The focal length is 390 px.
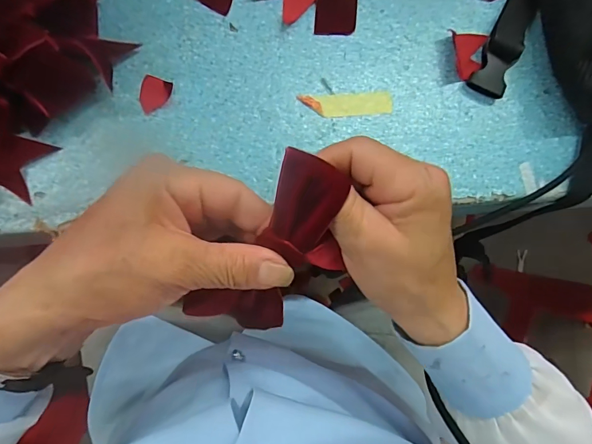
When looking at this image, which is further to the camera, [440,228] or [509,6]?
[509,6]

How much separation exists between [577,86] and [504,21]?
3.07 inches

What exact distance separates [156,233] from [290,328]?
256 mm

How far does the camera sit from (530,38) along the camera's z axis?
0.33m

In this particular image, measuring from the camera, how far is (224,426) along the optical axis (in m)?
0.20

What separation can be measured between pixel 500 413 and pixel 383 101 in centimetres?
22.6

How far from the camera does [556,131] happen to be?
0.32 meters

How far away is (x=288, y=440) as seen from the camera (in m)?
0.20

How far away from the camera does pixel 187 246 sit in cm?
17.4

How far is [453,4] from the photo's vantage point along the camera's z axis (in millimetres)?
322

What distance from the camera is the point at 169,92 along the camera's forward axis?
0.29 m

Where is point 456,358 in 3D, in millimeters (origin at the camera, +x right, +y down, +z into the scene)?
(88, 75, 215)

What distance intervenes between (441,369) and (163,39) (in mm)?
294

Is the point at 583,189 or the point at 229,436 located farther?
the point at 583,189

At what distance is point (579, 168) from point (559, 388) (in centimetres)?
17.9

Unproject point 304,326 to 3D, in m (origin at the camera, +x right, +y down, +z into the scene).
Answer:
(0.009, 0.111, 0.413)

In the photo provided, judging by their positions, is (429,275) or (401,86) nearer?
(429,275)

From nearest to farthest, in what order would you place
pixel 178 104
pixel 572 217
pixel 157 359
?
pixel 178 104 < pixel 157 359 < pixel 572 217

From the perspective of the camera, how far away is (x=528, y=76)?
321 mm

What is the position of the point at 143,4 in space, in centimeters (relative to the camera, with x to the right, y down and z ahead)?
(-11.5, -16.3, 29.4)

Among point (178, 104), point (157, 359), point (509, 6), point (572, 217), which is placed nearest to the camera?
point (178, 104)

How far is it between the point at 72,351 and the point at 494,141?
32.3cm

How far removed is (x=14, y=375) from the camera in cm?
18.2
